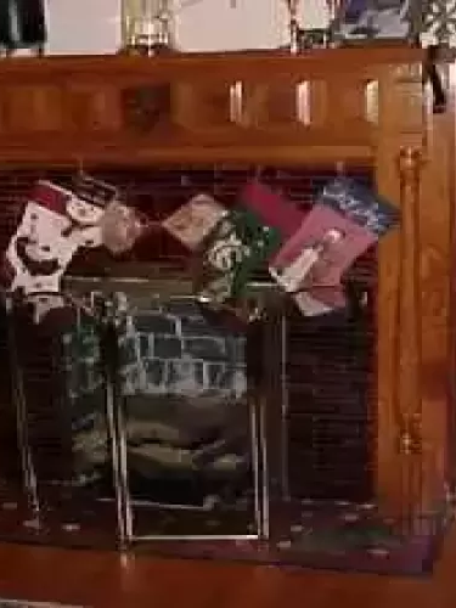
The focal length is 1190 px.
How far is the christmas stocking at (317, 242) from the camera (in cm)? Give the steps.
Opposite edges: (344, 215), (286, 291)
Actual span ~ 21.8 cm
Apparent span = sqrt((344 - 286)**2 + (291 - 215)**2) = 96 px
Distance from the camera = focal length * actual span / apparent span = 1190 * 21.8 / 96 = 270.2 cm
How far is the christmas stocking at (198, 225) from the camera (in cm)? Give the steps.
Opposite edges: (212, 196), (175, 239)
Actual span ~ 13.4 cm
Apparent span = sqrt((212 - 175)**2 + (239 - 196)**2) = 57 px
Distance from the camera = focal length * actual span / apparent span = 1190 * 13.4 / 57 = 279.8 cm
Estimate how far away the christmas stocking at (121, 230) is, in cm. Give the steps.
Opposite edges: (117, 200), (117, 254)
Actual span ~ 13.1 cm
Apparent span = 254 - 200 = 54 px
Distance from the camera = focal length * actual span / apparent span = 1190 * 13.1 / 54 = 288.7 cm
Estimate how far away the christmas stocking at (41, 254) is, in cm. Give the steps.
Opposite edges: (58, 214), (21, 295)
Actual span ~ 21.6 cm
Apparent span = sqrt((58 - 21)**2 + (295 - 214)**2) = 89 px
Distance from the camera = focal length * actual span / apparent span = 1190 * 21.6 / 89 = 288.8 cm
